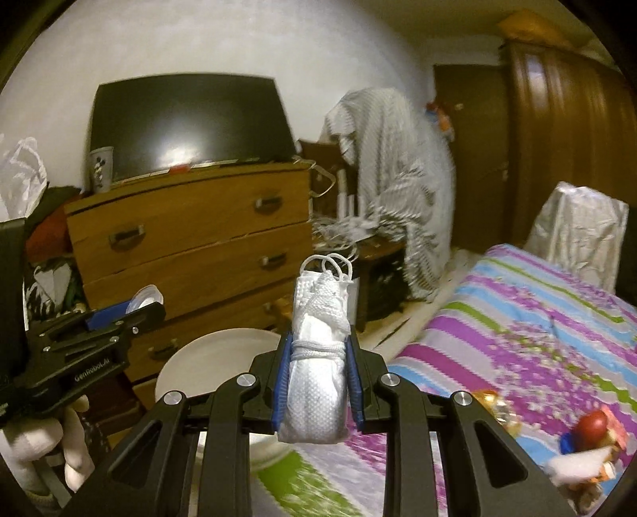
Along the camera's viewing axis, the white bucket at (207, 358) is 401 millimetres out.
Along the camera's viewing axis, the rolled white face mask at (318, 350) is 101 millimetres out.
Along the camera's viewing axis, pixel (478, 273) is 687 millimetres out.
Along the camera's viewing axis, pixel (426, 347) is 409 millimetres out.
Along the camera's viewing axis, pixel (528, 243) is 1325 millimetres out.
Along the camera's viewing axis, pixel (358, 442) is 249 millimetres out.
The distance of pixel (426, 347) from the white bucket at (207, 358) is about 404 millimetres.
